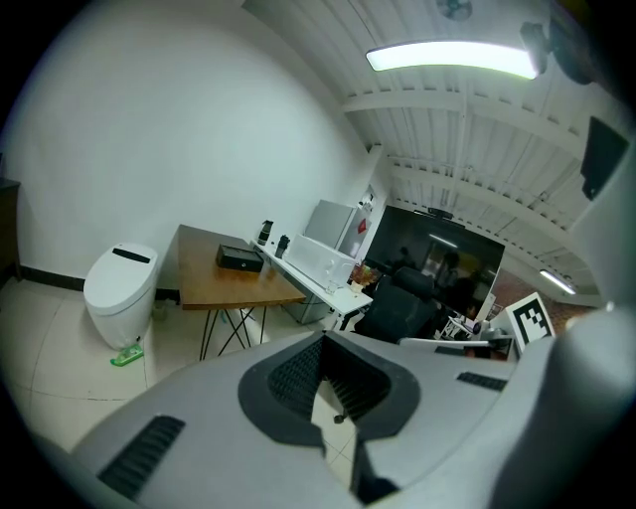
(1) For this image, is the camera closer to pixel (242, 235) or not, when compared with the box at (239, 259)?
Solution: nope
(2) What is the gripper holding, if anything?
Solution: Nothing
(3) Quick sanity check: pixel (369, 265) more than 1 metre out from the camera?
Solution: yep
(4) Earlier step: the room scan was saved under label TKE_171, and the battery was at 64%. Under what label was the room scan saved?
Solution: TKE_171
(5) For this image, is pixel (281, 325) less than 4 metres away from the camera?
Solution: yep
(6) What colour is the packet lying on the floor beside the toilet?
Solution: Green
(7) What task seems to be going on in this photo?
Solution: It isn't clear, but the robot may be about to pick up or tidy something in the room.
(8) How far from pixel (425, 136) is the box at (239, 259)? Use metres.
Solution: 2.54 metres
